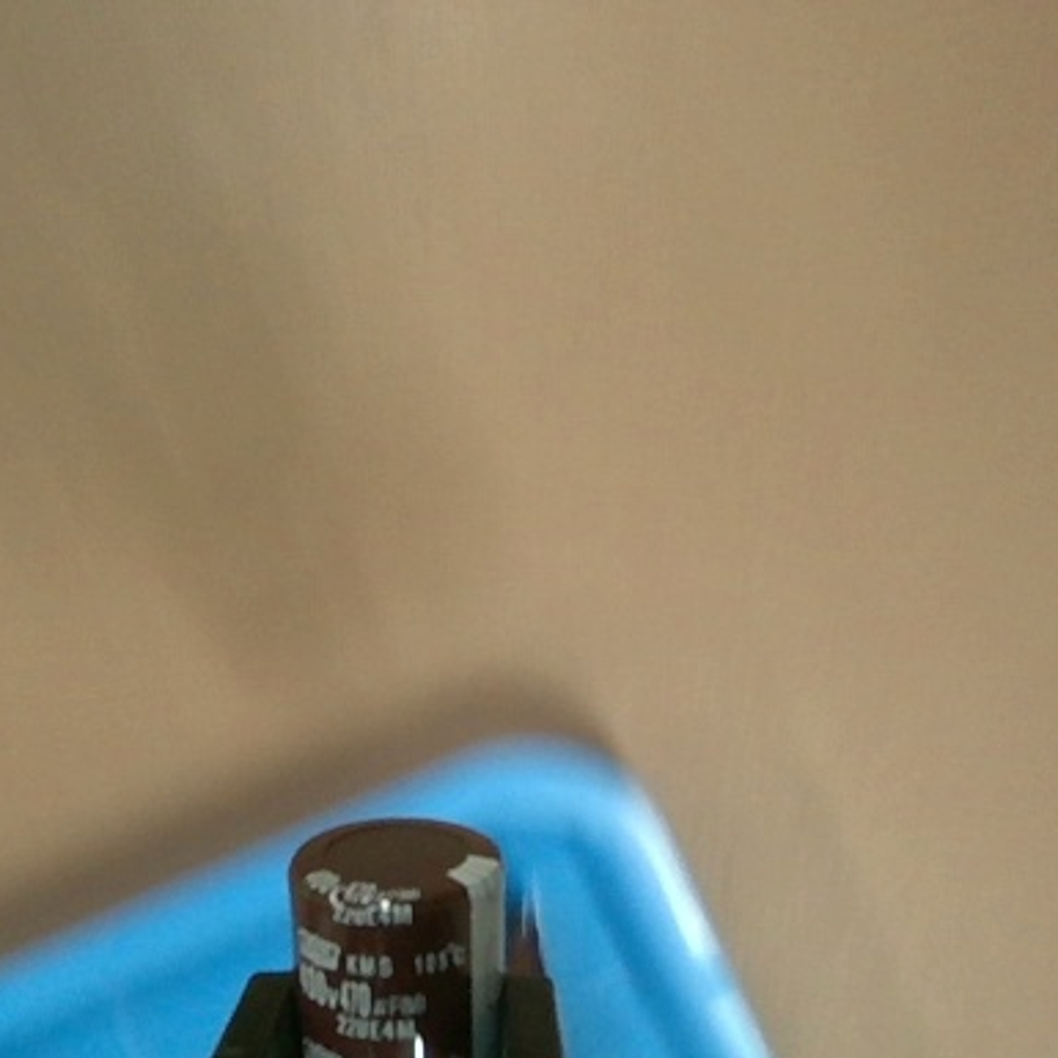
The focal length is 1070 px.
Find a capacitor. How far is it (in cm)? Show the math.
Location: (394, 1015)
Edges: (299, 1013), (500, 1011)
Apparent size = sqrt((500 - 299)**2 + (1013 - 1011)**2) = 201 px
True size ~ 2.7 cm
Distance from the camera = focal length * true size / apparent size = 1070 * 2.7 / 201 = 14.4 cm
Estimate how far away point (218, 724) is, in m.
0.279
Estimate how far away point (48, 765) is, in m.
0.282
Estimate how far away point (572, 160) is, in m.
0.250
